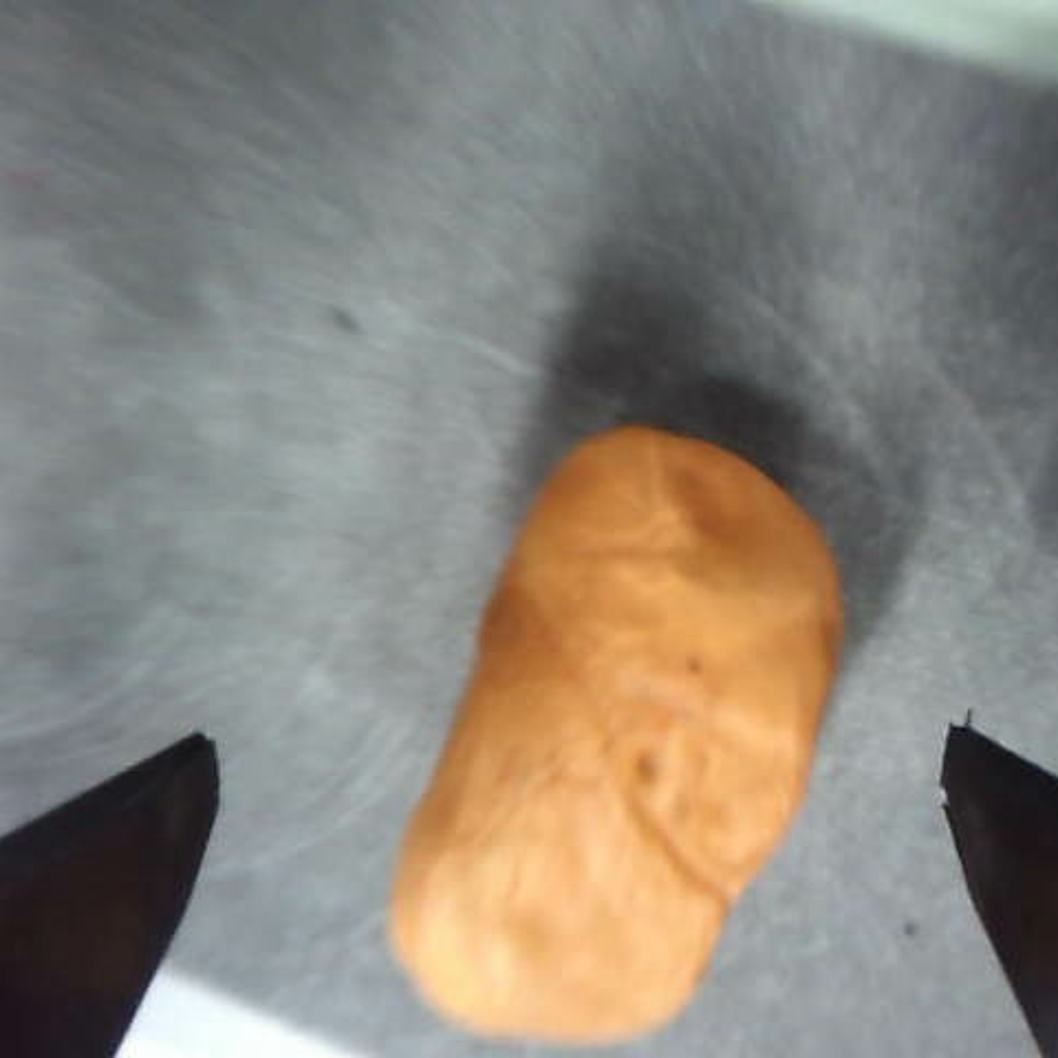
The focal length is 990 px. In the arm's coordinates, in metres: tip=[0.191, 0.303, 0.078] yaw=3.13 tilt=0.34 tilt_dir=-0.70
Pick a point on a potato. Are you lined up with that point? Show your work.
Potato: at (618, 783)
Going straight down, the gripper lands at: (598, 747)
Gap right in the picture ≈ 0.003 m
Gap up in the picture ≈ -0.004 m
Picture right, in the arm's axes = (cos(yaw), sin(yaw)) = (cos(3.13), sin(3.13)) = (-1.000, 0.012)
Picture up, in the arm's axes = (-sin(yaw), cos(yaw)) = (-0.012, -1.000)
Move = gap right × picture right + gap up × picture up = 0.003 × (-1.000, 0.012) + (-0.004) × (-0.012, -1.000) = (-0.003, 0.004) m
Goal = tip + move = (0.191, 0.303) + (-0.003, 0.004) = (0.188, 0.307) m
Length of the move = √((-0.003)² + 0.004²) = 0.005 m
Lined up (within 0.02 m)? 0.005 < 0.02, so yes
